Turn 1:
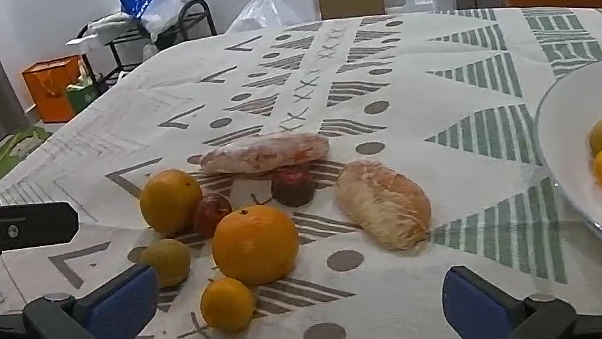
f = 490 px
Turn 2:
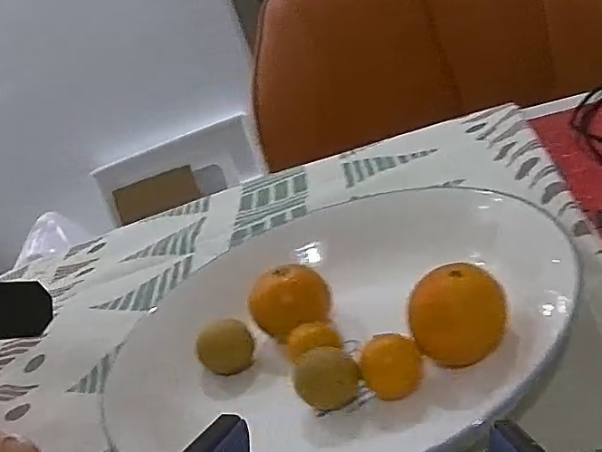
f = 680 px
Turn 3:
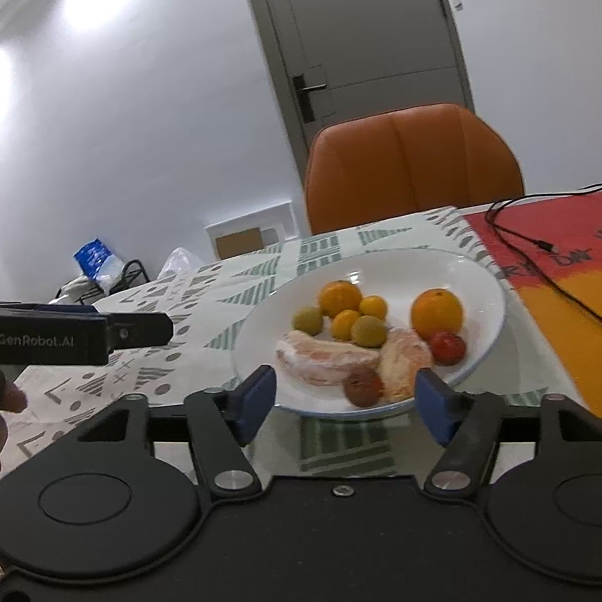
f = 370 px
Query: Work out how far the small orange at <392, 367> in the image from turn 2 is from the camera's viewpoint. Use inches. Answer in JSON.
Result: {"estimate_in": 10.1}
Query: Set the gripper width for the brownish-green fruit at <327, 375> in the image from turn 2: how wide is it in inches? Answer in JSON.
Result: {"estimate_in": 1.0}
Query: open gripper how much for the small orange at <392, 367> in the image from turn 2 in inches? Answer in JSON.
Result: {"estimate_in": 1.0}
